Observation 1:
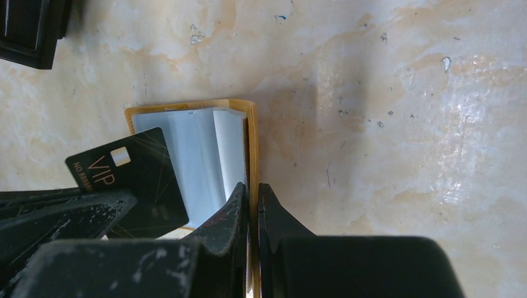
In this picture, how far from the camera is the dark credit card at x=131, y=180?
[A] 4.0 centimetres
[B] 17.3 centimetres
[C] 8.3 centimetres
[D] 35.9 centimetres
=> B
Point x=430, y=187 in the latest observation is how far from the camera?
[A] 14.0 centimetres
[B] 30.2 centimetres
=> A
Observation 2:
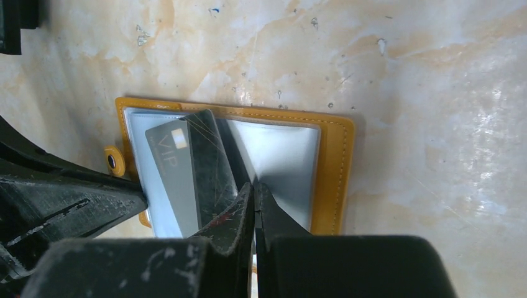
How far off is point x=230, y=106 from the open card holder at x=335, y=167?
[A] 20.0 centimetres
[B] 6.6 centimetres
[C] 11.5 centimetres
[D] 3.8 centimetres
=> B
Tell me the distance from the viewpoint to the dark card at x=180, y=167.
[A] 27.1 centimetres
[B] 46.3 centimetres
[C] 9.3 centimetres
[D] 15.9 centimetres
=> D
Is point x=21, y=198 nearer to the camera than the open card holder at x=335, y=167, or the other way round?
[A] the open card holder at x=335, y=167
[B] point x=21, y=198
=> A
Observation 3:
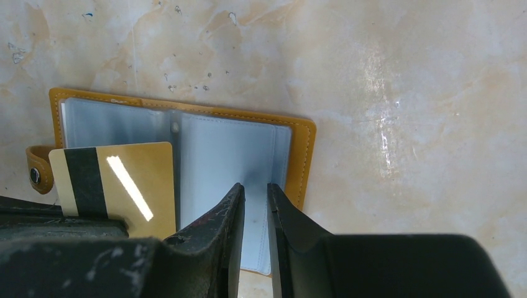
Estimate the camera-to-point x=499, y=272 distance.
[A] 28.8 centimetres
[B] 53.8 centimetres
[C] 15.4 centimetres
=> C
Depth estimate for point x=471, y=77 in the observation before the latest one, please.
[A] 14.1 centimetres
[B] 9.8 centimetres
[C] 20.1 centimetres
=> B
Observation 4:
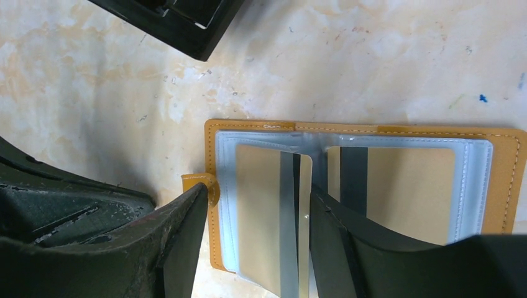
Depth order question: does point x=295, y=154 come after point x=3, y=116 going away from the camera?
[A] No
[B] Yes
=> A
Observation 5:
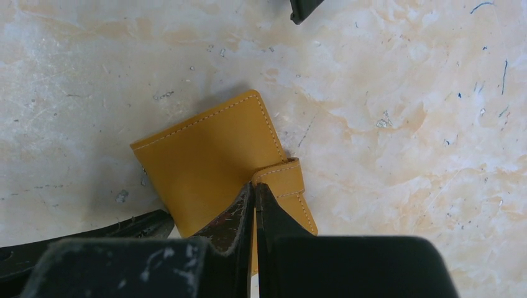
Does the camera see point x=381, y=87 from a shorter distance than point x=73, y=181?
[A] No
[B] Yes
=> A
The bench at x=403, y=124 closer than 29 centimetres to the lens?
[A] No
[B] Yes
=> B
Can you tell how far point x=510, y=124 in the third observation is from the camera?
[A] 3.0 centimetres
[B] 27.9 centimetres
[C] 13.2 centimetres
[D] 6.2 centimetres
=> C
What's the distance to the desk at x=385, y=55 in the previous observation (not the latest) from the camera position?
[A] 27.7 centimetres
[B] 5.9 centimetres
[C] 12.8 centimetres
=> C
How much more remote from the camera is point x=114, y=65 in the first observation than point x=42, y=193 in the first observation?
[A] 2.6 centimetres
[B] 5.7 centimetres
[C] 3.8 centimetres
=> B
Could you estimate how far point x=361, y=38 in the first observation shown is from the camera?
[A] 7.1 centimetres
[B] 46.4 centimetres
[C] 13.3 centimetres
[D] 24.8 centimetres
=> C
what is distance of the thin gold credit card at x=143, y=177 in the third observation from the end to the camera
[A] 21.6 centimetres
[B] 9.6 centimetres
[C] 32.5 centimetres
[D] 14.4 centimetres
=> D
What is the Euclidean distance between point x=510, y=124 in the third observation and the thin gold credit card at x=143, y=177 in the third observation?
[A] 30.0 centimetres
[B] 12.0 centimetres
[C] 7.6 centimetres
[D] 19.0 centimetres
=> D
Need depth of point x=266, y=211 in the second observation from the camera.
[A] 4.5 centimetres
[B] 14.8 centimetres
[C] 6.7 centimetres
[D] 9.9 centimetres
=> D
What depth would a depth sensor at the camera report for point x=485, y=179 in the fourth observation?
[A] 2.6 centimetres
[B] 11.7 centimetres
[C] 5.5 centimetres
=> B
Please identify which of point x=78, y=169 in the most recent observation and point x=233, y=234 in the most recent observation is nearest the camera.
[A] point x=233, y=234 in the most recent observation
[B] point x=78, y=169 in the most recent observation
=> A
